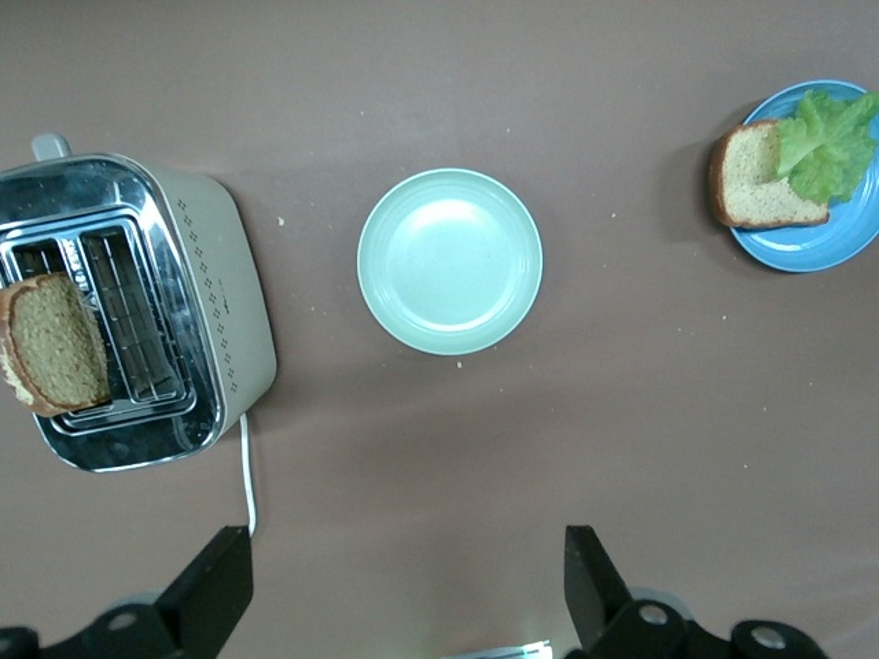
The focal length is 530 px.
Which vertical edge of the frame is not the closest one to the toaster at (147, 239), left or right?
right
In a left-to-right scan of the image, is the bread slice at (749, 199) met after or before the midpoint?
after
